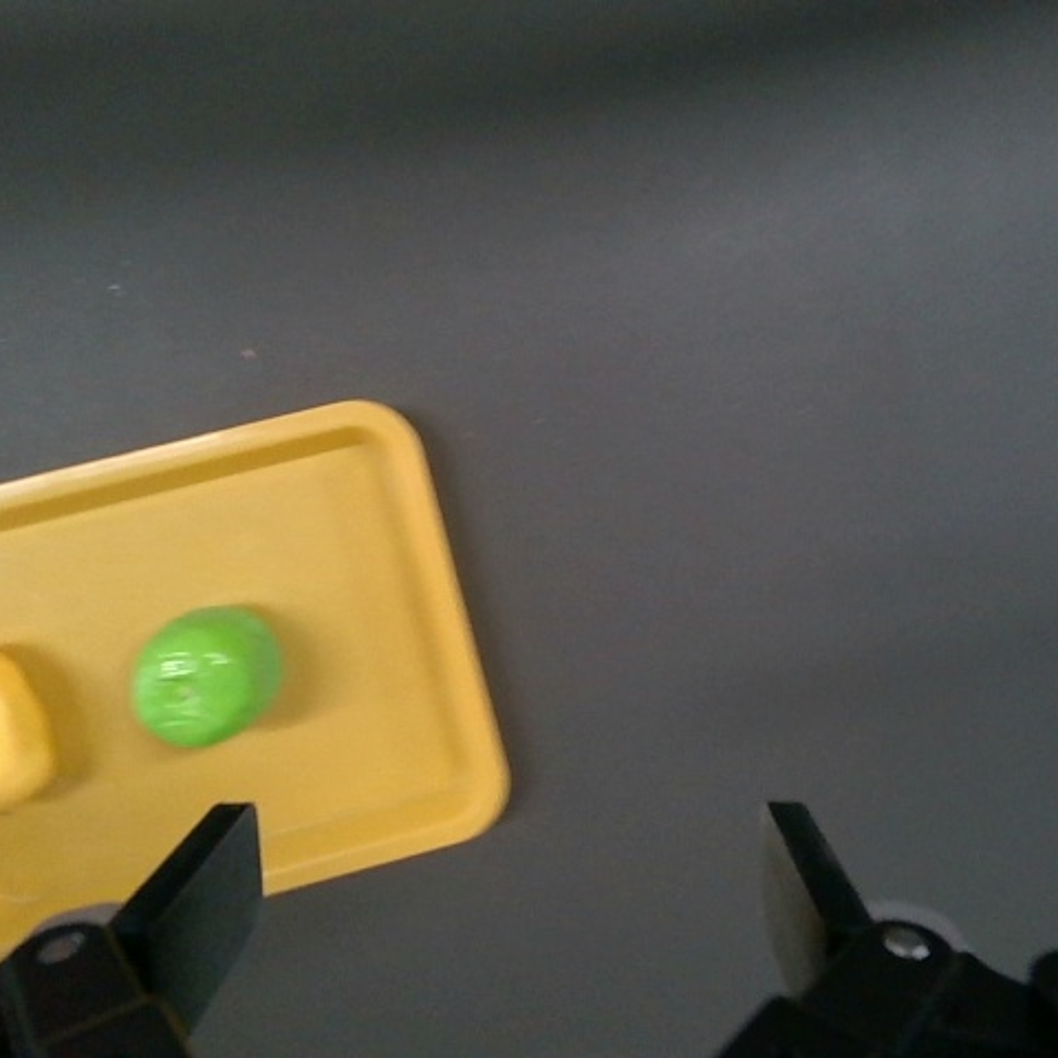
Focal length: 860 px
is the green apple less than 1 inch across
Return JSON.
=> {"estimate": false}
Horizontal centring check: should the tray @ (303, 516) move left or right, with the camera held still? Return JSON.
=> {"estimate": "right"}
